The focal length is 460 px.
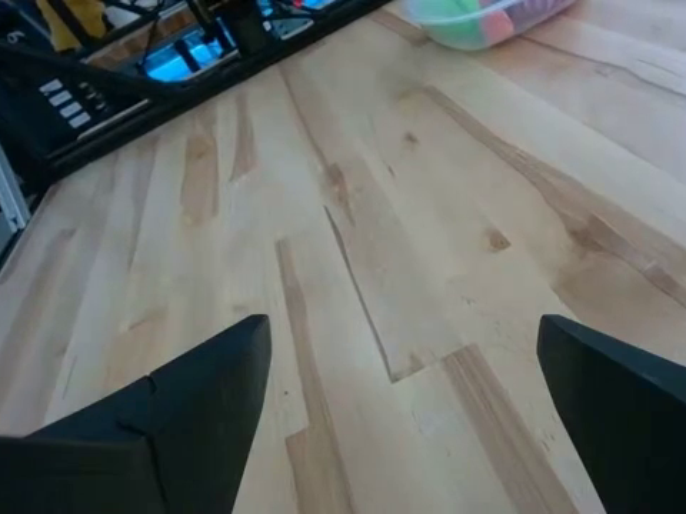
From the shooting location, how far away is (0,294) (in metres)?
0.49

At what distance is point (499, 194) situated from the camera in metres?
0.28

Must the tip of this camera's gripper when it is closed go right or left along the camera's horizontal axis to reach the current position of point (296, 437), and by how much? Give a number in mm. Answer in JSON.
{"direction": "left", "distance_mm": 40}

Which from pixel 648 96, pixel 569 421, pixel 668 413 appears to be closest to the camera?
pixel 668 413

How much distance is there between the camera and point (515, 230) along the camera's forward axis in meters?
0.25

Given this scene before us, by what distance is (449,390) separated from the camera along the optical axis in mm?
206

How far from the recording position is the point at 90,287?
0.42m

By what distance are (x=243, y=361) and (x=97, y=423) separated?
0.083 ft

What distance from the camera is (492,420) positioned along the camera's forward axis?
188 millimetres

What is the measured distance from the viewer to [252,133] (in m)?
0.52

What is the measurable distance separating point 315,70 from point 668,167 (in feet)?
1.42

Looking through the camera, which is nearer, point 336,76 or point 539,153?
point 539,153

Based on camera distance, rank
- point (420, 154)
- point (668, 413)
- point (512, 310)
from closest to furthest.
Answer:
point (668, 413), point (512, 310), point (420, 154)

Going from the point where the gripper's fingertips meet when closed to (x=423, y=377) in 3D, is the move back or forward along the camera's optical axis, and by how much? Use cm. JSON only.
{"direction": "forward", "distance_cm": 10.8}

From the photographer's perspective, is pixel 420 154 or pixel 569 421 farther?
pixel 420 154

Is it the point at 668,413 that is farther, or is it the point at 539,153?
the point at 539,153

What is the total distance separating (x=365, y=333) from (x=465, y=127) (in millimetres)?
189

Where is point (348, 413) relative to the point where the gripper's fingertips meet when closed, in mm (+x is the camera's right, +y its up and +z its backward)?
(-15, -55, -113)

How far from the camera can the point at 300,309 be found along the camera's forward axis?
0.937 ft

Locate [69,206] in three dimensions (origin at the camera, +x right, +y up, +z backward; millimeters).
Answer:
(-337, 63, -596)

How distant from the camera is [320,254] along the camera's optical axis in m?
0.32

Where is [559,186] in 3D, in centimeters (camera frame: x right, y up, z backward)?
(12.6, 4.1, -26.2)

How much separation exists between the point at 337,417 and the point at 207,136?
0.44 m

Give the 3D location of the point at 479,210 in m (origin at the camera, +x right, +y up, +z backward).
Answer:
(0.083, 0.028, -0.277)

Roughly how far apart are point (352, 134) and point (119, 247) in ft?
0.80

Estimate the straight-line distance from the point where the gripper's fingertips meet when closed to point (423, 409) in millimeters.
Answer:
110

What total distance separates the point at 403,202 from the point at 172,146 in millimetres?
394
